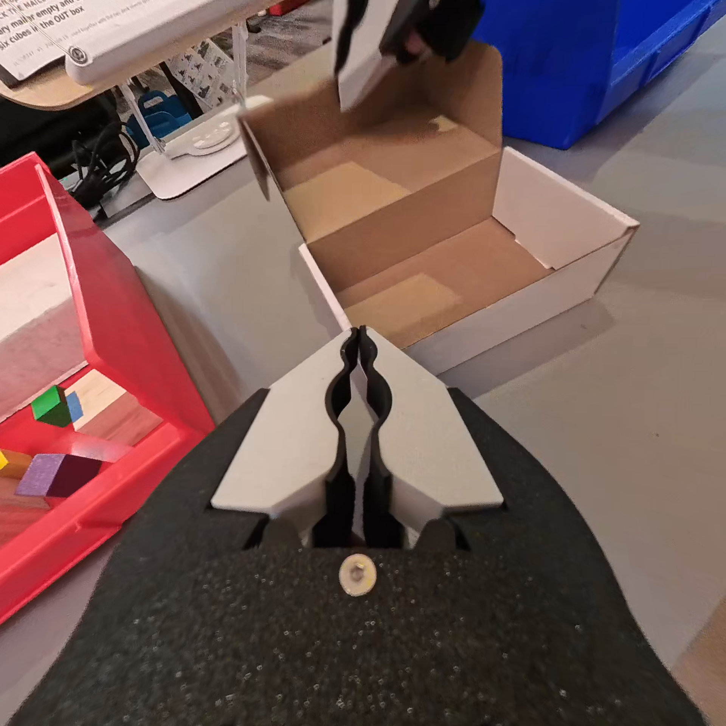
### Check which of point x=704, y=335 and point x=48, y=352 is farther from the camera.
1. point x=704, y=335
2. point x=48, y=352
2.

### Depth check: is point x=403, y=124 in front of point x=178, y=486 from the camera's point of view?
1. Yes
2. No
2.

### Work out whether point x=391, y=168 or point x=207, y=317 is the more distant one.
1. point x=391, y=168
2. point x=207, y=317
2.

